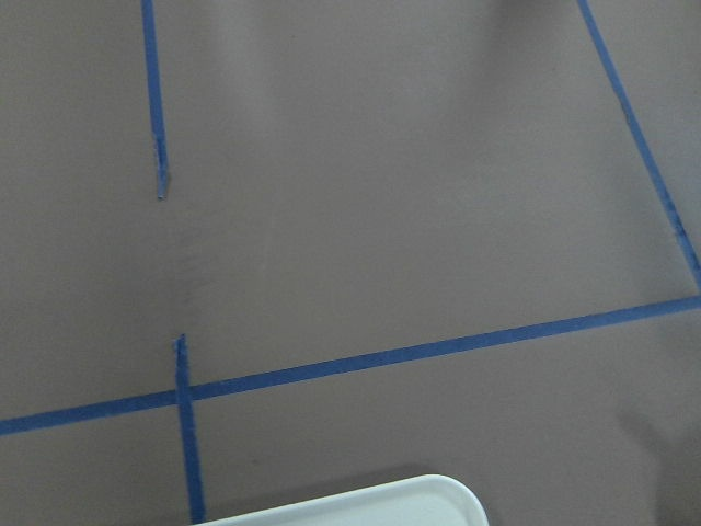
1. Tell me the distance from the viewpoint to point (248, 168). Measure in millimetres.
About 397 mm from the camera.
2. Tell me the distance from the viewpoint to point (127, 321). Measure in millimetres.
About 354 mm from the camera.
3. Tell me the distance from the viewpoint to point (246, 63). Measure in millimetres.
About 426 mm from the camera.
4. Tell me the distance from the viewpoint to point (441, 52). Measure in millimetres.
About 445 mm from the camera.
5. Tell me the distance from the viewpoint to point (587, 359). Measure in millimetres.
About 372 mm from the camera.
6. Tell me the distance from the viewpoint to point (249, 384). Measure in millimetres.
About 348 mm from the camera.
